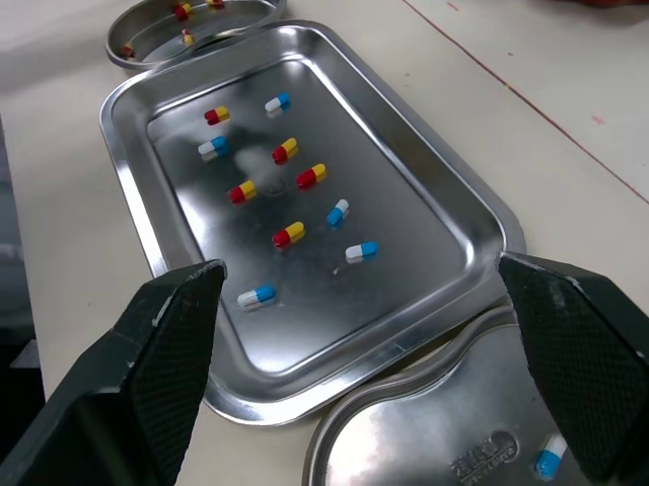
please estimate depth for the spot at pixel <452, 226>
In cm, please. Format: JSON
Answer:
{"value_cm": 26.4}
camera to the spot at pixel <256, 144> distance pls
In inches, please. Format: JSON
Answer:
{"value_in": 12.5}
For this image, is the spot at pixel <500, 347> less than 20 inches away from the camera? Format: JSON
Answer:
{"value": true}
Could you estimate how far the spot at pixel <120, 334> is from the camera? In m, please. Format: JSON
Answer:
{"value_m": 0.064}
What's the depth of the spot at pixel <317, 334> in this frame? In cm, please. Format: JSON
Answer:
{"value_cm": 23.6}
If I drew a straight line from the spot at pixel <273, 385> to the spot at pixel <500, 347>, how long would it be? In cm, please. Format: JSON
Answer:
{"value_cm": 12.7}
